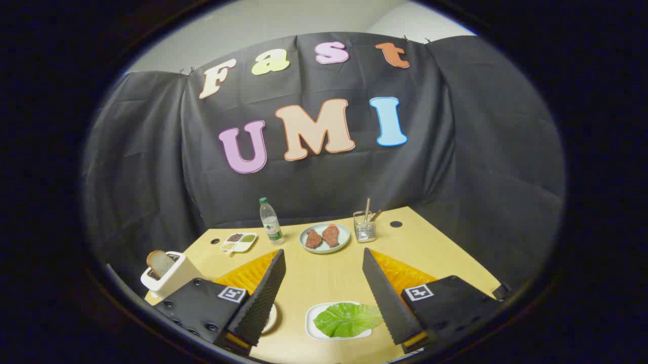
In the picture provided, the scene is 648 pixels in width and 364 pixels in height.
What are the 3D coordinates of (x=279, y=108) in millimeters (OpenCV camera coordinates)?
(-264, -495, 768)

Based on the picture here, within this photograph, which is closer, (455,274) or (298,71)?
(455,274)

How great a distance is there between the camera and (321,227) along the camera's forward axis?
0.765 m

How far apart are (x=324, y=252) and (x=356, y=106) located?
818 millimetres

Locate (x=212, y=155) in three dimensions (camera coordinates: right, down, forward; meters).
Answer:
(-0.713, -0.234, 0.818)

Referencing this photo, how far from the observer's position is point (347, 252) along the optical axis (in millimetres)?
581

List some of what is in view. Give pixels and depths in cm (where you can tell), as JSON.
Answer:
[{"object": "white tray", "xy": [311, 323]}, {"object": "leafy greens", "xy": [347, 319]}, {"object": "wooden table", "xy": [324, 278], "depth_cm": 45.6}, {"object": "water bottle", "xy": [271, 221]}, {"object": "small condiment dish", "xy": [239, 242], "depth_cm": 66.1}, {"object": "white toaster", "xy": [169, 278]}]

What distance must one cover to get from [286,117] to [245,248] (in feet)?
2.506

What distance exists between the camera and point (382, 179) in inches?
35.61

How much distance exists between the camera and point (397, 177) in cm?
87.5

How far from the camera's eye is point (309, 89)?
742 mm

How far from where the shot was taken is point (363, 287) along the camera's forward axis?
0.395 meters

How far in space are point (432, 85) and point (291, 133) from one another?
0.906 m

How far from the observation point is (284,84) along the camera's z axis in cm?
72.6

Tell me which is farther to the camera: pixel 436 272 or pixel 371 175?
pixel 371 175

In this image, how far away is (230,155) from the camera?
833 mm

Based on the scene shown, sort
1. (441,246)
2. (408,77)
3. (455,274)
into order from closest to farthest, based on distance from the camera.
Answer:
(455,274) → (441,246) → (408,77)

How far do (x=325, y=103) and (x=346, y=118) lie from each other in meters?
0.145
